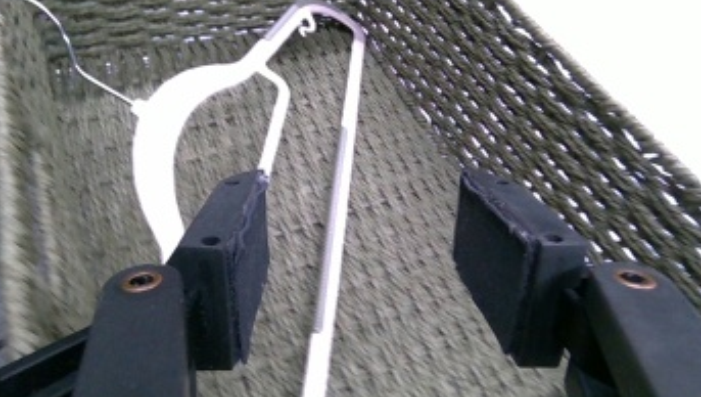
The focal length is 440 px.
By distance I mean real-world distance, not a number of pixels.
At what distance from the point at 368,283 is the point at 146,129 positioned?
0.577 ft

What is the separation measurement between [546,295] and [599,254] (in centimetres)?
19.4

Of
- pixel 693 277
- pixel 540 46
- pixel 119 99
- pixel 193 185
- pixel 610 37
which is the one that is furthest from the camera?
pixel 610 37

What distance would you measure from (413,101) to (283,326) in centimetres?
20.6

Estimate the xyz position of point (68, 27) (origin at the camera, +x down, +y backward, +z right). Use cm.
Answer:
(-11.7, -29.4, -19.3)

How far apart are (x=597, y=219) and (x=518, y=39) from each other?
109 mm

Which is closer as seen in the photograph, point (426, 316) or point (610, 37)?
point (426, 316)

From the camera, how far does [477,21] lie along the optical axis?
0.277m

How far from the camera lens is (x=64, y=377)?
0.216 ft

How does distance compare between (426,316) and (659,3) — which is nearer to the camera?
(426,316)

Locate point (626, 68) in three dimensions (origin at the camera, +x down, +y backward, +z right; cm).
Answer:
(-13.3, -46.3, 28.2)

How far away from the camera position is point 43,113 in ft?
0.741

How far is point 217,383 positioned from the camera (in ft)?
0.707

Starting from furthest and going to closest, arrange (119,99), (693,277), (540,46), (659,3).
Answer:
(659,3)
(119,99)
(540,46)
(693,277)

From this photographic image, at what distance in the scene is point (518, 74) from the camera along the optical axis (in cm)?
26.1

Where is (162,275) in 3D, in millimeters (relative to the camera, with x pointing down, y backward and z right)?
(13, -74, -32)

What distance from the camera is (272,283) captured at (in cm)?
25.1

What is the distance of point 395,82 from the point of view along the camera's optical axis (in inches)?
14.49

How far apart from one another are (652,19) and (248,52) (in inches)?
18.99

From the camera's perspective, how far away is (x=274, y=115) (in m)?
0.323

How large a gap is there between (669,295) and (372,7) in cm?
35.2

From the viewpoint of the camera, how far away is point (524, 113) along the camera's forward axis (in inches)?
10.38

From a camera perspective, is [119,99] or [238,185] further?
[119,99]
